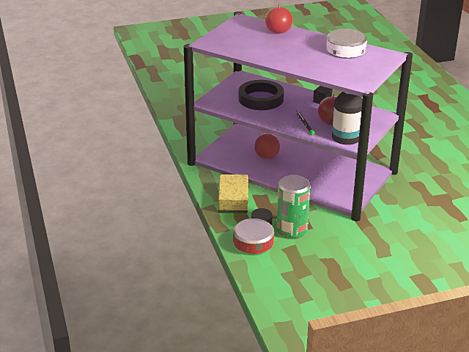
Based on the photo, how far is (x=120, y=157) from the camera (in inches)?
144.57

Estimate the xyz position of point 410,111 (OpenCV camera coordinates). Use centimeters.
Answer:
(46.4, -17.1, 226.7)

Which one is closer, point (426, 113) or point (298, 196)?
point (298, 196)

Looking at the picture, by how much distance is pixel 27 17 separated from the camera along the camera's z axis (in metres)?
4.904

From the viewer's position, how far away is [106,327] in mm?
2809

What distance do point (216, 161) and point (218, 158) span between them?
1.4 centimetres

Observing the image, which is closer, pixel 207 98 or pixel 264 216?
pixel 264 216

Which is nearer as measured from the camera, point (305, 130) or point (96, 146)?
point (305, 130)

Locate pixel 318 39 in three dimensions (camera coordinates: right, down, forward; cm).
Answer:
(18.7, -30.4, 191.4)

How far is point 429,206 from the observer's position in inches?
75.12

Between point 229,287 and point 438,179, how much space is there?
1.157 metres

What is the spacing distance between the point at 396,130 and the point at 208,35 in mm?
475

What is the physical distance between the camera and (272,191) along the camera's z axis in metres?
1.957

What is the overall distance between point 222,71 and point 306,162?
1.758ft

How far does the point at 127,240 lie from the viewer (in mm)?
3190

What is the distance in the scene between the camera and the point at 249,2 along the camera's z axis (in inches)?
200.82

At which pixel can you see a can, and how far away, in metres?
(346, 43), 1.813 metres

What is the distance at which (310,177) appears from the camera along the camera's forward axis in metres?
1.984

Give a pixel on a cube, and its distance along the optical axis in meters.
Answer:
[322,94], 1.952 meters
